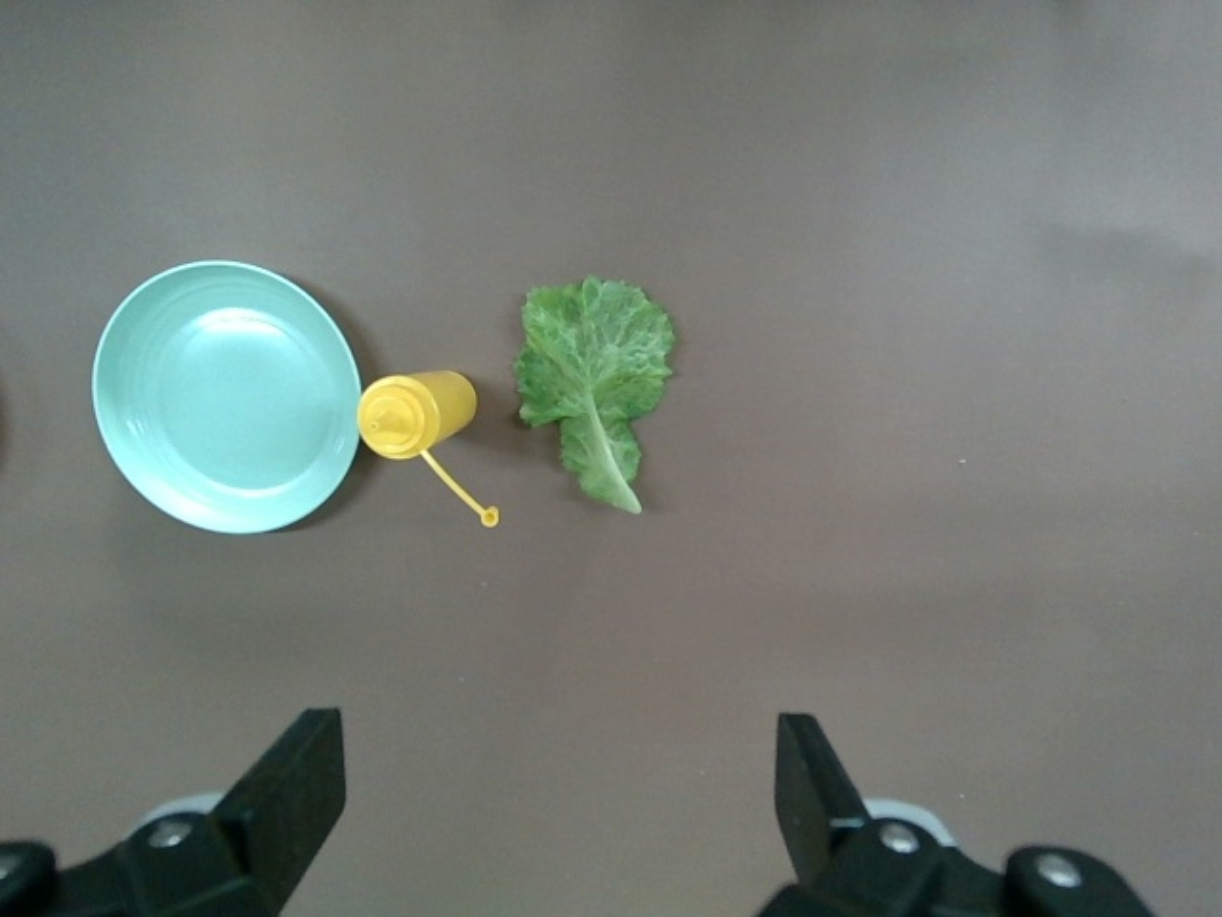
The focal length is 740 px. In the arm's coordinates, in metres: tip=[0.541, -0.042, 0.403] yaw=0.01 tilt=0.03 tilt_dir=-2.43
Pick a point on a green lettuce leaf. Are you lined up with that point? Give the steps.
Green lettuce leaf: pixel (592, 371)
Spot straight below the gripper: (607, 476)
Gap right in the picture ≈ -0.009 m
Gap up in the picture ≈ 0.074 m
Picture right, in the arm's axes = (cos(yaw), sin(yaw)) = (cos(0.01), sin(0.01)) = (1.000, 0.010)
Picture up, in the arm's axes = (-sin(yaw), cos(yaw)) = (-0.010, 1.000)
Move = gap right × picture right + gap up × picture up = -0.009 × (1.000, 0.010) + 0.074 × (-0.010, 1.000) = (-0.010, 0.074) m
Target = tip + move = (0.541, -0.042) + (-0.010, 0.074) = (0.531, 0.032) m
Distance to move = √((-0.010)² + 0.074²) = 0.075 m
Lined up (within 0.02 m)? 0.075 ≥ 0.02, so no
